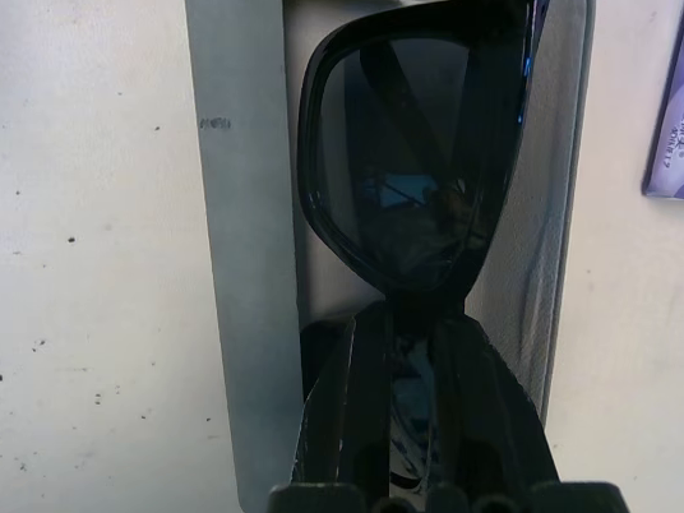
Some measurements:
Judging by eye, the case at [253, 222] is 124 millimetres from the camera.
The black sunglasses at [416, 143] have a depth from the camera of 110 millimetres.
The photo places the surface at [333, 158] at a depth of 122 millimetres.
From the viewpoint of this photo, the surface at [625, 303] is 193 millimetres away.
From where the picture was taken, the surface at [198, 209] is about 142 millimetres away.
